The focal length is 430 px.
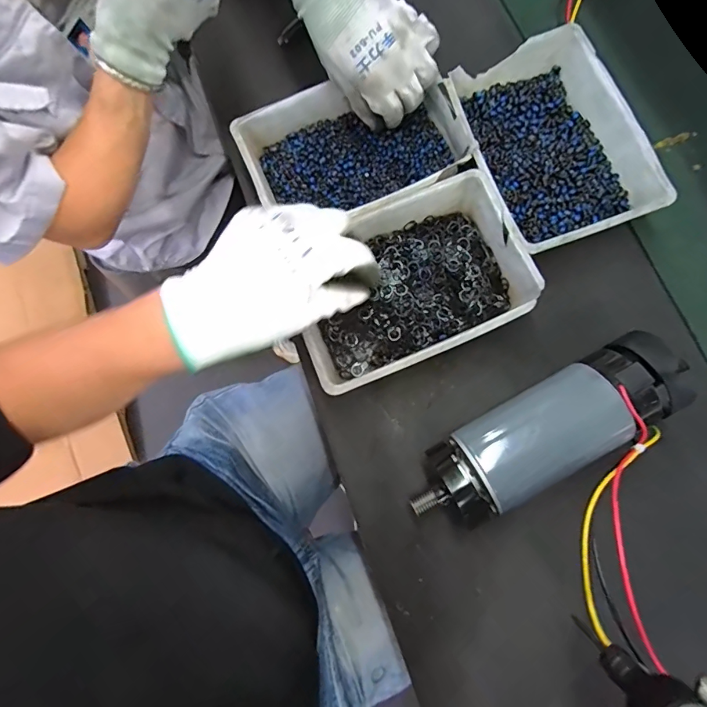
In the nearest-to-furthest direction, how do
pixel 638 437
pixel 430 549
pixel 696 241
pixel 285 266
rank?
pixel 285 266
pixel 638 437
pixel 430 549
pixel 696 241

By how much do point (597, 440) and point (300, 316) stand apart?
0.24 meters

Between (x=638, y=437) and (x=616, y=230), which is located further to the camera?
(x=616, y=230)

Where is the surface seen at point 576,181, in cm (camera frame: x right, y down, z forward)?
(21.8, -16.8, 42.2)

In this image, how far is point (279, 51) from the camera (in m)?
0.53

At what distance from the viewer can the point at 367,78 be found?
14.60 inches

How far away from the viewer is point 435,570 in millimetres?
366

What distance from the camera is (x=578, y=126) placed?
1.423ft

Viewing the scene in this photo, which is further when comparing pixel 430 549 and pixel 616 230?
pixel 616 230

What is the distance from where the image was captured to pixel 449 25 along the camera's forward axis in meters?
0.53

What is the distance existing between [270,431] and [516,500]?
305 millimetres

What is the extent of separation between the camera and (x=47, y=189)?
402 millimetres

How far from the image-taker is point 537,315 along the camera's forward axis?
16.14 inches

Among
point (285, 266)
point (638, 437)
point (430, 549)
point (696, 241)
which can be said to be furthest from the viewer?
point (696, 241)

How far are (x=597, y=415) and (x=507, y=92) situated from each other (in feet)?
1.13

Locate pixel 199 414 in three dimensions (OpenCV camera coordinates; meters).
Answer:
(-0.210, 0.084, 0.590)

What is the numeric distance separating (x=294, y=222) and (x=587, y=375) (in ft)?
0.82

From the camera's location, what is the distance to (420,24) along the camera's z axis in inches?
14.62

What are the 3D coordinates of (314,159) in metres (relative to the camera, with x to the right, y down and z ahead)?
(-0.041, -0.202, 0.448)

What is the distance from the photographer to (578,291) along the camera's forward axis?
41.7cm

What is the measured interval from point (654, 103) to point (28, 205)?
2.595 ft

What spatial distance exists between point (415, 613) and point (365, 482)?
0.372ft

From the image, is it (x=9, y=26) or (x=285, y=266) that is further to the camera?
(x=9, y=26)
